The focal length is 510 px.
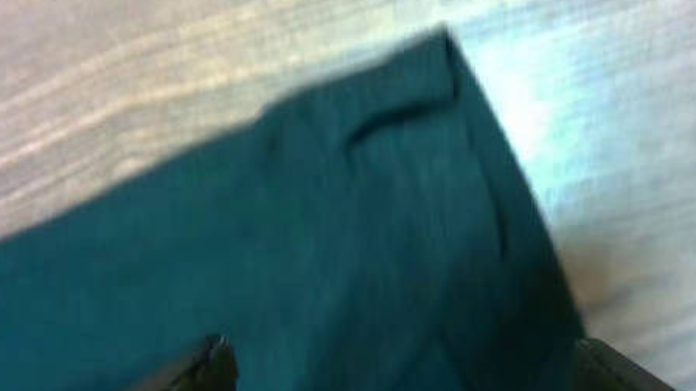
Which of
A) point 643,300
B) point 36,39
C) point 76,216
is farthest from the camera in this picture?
point 36,39

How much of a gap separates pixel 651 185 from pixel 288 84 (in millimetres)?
118

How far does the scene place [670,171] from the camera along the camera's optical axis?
0.13 m

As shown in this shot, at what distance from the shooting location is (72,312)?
0.19m

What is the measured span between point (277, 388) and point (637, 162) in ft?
0.41

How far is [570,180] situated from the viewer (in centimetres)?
14.0

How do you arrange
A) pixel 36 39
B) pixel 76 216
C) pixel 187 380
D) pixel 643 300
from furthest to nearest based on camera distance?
pixel 36 39
pixel 76 216
pixel 643 300
pixel 187 380

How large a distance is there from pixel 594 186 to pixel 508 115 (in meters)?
0.03

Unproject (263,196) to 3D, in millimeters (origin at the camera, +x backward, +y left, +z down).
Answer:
(-165, 26, 0)

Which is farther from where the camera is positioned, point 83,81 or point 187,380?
point 83,81

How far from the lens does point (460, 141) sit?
0.486 ft

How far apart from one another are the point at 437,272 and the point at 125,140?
4.95 inches

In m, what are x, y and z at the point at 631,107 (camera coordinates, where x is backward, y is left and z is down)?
(-0.136, -0.081, -0.025)

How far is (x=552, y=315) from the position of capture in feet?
0.45

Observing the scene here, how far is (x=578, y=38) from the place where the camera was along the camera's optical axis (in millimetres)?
142

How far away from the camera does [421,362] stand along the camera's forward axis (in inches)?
5.82

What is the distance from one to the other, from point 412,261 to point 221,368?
0.07 metres

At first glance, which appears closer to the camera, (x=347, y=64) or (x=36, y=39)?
(x=347, y=64)

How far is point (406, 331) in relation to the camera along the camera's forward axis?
149 millimetres

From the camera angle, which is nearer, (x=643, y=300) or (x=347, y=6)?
(x=643, y=300)

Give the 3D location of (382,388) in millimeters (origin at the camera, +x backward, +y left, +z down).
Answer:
(-151, -11, 58)

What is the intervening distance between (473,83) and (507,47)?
0.050 ft

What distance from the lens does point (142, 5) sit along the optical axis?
19.7cm
